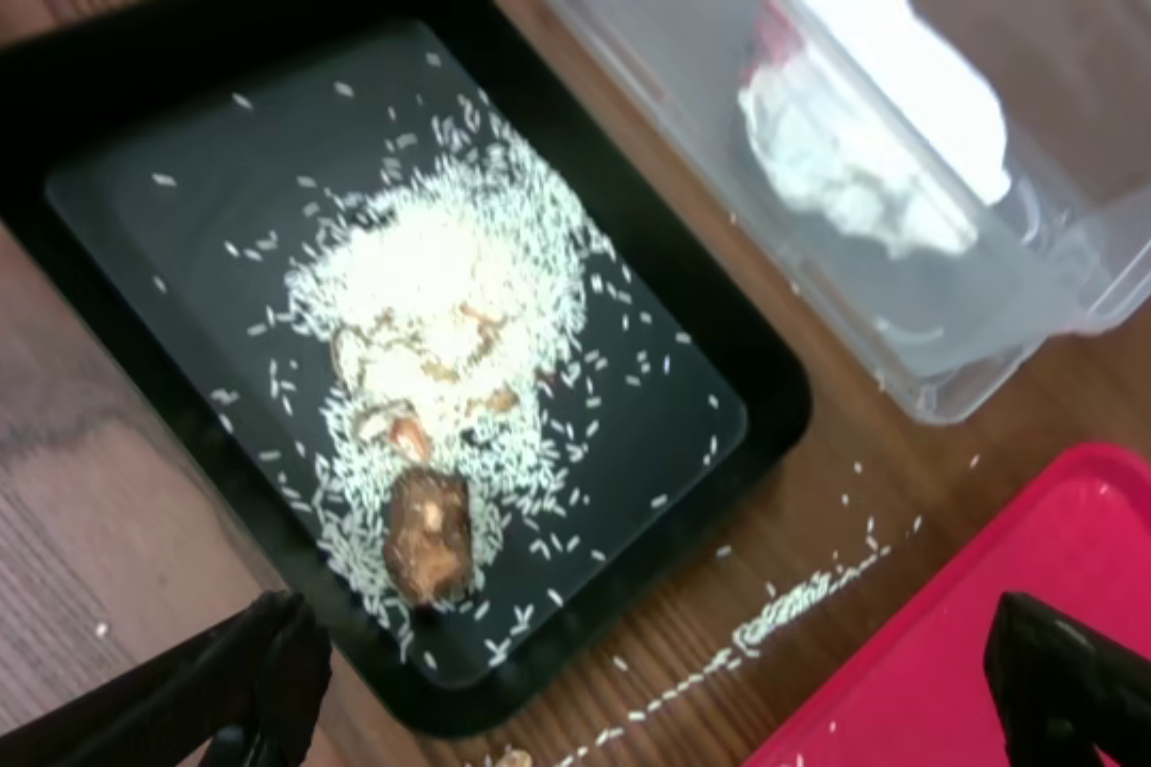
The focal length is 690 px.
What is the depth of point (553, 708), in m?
0.25
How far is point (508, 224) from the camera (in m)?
0.29
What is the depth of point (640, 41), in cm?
32.8
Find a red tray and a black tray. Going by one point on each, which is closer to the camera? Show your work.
Red tray: pixel (1094, 544), depth ≈ 33.7 cm
Black tray: pixel (105, 99), depth ≈ 25.1 cm
Compare the depths: 25.1 < 33.7
Closer: black tray
